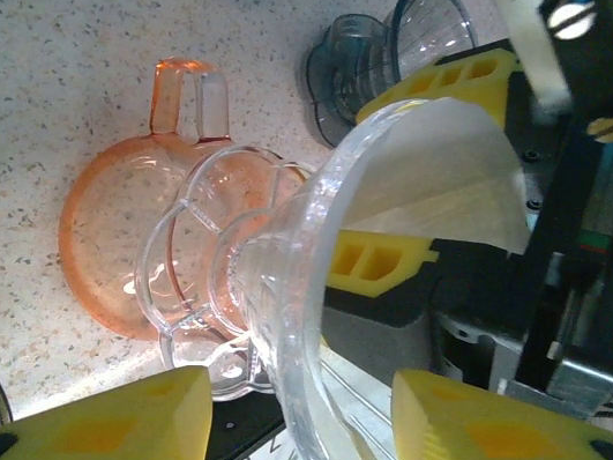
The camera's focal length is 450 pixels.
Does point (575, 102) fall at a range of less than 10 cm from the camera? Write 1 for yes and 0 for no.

1

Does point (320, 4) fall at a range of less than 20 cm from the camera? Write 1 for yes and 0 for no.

0

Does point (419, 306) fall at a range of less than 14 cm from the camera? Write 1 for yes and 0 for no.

1

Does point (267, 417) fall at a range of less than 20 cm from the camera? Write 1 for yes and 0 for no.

0

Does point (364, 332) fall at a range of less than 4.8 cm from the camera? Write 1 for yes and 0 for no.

0

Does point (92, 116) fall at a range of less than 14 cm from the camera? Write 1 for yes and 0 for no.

0

